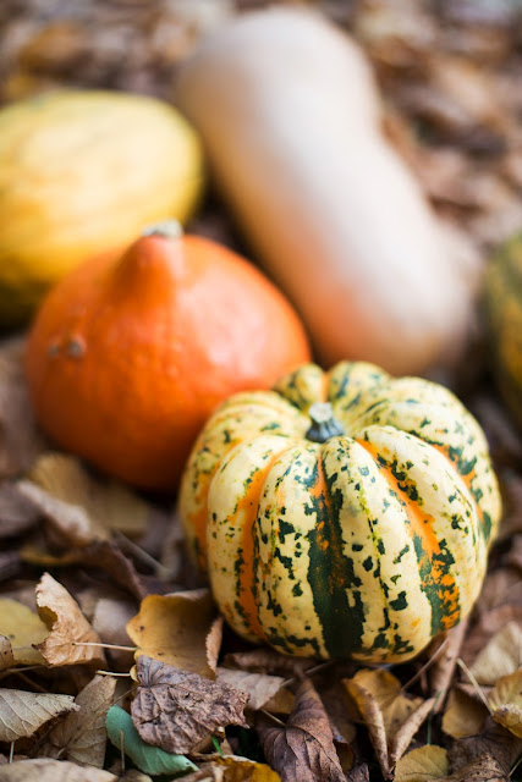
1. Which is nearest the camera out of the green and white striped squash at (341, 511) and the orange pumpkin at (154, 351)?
the green and white striped squash
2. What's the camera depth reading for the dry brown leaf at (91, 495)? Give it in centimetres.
47.4 centimeters
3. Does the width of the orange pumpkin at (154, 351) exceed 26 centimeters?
no
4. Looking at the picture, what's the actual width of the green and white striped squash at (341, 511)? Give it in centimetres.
12.4 centimeters
